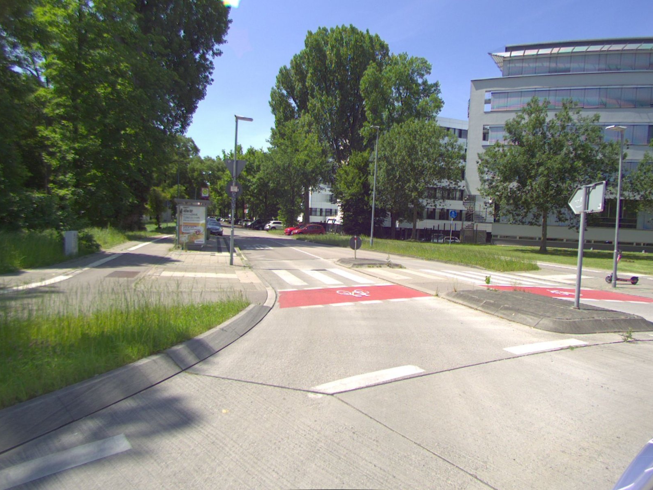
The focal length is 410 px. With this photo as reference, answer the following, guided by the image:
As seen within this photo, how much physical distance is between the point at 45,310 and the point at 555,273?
1695 centimetres

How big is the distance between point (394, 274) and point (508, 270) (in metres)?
7.44

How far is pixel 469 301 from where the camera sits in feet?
27.6

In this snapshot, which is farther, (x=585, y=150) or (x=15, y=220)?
(x=585, y=150)

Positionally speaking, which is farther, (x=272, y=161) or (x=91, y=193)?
(x=272, y=161)

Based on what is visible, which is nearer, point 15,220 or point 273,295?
point 273,295

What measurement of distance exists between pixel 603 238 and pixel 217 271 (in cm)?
3867

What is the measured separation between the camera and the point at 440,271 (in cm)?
1512

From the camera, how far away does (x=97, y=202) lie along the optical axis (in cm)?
2678

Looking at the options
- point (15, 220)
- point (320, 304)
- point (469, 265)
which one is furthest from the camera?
point (469, 265)

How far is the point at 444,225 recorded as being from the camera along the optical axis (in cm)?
6083

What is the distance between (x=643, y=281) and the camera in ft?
47.2

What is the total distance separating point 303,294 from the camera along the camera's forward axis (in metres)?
9.31

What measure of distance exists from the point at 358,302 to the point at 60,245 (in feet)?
36.7

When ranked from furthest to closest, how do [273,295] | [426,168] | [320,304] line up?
[426,168]
[273,295]
[320,304]

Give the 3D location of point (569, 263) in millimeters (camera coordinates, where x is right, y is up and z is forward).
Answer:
(12248, -900, 20086)

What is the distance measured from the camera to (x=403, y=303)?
27.5 ft

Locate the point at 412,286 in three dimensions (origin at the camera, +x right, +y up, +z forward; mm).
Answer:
(2267, -1056, 10661)

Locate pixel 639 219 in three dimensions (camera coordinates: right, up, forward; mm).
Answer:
(29024, 2291, 36877)

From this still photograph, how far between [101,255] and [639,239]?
43312 millimetres

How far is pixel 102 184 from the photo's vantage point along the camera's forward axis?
25306 mm

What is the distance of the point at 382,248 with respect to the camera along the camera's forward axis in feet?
91.6

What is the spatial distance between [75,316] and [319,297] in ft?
15.4
